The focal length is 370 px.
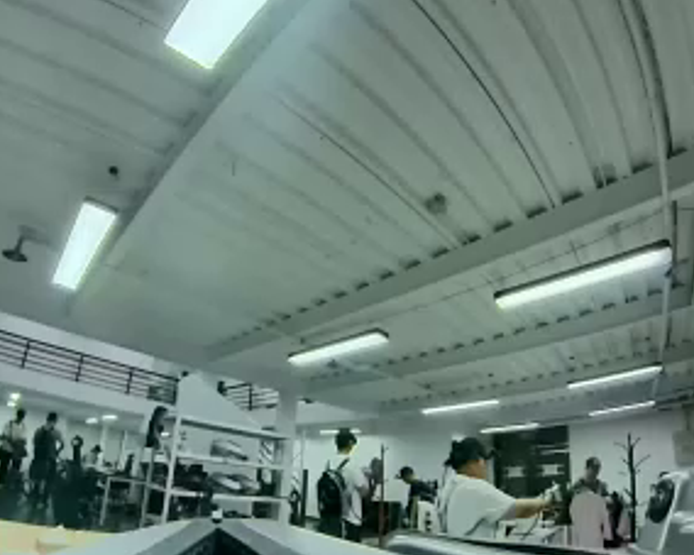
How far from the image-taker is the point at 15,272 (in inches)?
102.40

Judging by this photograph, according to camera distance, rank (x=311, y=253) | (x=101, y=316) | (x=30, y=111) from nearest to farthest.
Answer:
(x=30, y=111) → (x=311, y=253) → (x=101, y=316)

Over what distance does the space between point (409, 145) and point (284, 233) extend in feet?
3.28

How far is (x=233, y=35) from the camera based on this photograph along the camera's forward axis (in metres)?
1.08

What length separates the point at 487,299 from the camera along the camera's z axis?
3440mm

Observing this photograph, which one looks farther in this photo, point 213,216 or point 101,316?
point 101,316

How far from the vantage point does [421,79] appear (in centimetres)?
166.9

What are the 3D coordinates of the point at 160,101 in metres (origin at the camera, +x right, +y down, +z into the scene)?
(-0.816, -0.875, 1.558)

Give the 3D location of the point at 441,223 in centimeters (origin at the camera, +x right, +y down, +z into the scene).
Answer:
(61.0, -34.8, 254.5)

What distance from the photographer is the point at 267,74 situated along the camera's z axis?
1.38m

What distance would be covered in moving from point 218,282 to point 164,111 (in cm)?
170.1

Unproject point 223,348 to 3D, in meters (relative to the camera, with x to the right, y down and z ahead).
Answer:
(-1.454, 0.846, 4.243)

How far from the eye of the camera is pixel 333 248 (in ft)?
8.94

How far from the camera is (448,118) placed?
1.86 metres

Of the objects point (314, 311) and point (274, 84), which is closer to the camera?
point (274, 84)

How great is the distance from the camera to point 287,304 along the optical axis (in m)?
3.44

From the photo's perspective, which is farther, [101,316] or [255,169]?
[101,316]

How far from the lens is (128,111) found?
1559 mm

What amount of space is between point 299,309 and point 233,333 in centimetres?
101.1

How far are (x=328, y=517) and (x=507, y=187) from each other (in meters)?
2.92

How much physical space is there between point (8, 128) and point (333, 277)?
97.90 inches

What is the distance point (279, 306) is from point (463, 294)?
5.354 ft

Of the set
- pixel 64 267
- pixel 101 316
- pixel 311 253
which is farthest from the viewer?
pixel 101 316
